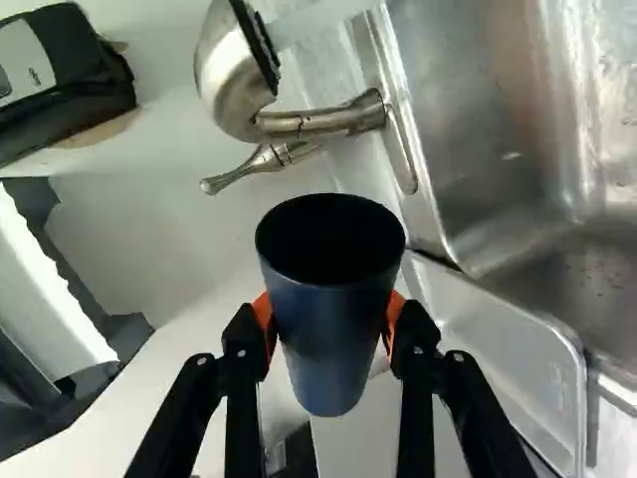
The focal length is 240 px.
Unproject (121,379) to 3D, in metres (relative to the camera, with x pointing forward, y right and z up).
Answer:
(0.475, -0.417, -0.266)

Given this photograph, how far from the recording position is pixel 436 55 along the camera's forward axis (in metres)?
0.283

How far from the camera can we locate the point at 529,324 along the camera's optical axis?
0.771ft

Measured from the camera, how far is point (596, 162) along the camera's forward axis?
292 millimetres

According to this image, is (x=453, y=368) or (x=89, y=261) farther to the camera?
(x=89, y=261)

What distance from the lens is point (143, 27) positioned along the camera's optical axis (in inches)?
13.51

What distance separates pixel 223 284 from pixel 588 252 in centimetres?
55.6

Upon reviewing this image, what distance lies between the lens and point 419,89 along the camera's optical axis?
11.50 inches

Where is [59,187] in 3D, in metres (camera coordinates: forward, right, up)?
(0.375, -0.436, 0.099)

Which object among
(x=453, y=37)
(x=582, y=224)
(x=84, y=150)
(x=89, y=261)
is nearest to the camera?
(x=453, y=37)

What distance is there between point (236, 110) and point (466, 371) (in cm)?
18.9

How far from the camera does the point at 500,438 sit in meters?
0.085

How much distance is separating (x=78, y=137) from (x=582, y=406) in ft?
2.378

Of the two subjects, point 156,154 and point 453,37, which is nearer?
point 453,37

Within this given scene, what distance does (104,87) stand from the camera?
0.309 meters

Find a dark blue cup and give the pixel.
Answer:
[334, 344]

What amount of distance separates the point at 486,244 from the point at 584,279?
0.356ft

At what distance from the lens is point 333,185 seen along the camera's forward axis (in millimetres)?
446
